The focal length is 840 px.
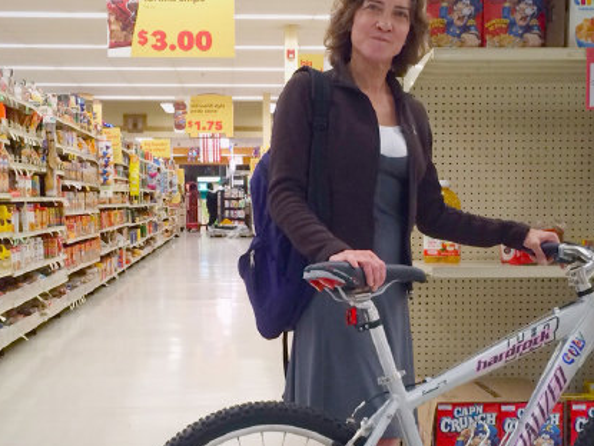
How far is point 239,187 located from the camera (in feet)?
93.2

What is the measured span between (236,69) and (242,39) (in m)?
3.13

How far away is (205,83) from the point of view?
1970 cm

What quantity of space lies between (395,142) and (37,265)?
6.02 meters

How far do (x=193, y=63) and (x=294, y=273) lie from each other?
15.1m

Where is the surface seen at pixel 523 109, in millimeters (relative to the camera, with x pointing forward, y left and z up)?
(3203, -851, 426)

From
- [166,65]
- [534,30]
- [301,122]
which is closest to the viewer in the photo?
[301,122]

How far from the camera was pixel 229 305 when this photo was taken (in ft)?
29.9

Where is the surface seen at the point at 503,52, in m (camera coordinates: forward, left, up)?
(2.65, -0.64, 0.53)

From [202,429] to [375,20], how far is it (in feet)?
3.37

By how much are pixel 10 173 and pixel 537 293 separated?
4.83m

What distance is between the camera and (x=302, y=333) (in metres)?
2.05

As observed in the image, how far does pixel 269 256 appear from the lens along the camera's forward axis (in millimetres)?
2057

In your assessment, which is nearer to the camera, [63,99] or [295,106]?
[295,106]

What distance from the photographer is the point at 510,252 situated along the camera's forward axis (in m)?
2.86

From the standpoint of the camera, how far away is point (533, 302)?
3.22 m

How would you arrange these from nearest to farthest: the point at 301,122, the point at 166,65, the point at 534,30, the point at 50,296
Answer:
the point at 301,122 < the point at 534,30 < the point at 50,296 < the point at 166,65

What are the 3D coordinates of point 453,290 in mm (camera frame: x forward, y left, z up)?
(3183, -592, -259)

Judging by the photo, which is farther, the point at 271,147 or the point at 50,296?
the point at 50,296

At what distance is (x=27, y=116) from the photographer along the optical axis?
745 cm

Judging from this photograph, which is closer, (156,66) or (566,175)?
(566,175)

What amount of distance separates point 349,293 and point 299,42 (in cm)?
1357

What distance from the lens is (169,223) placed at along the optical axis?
1003 inches
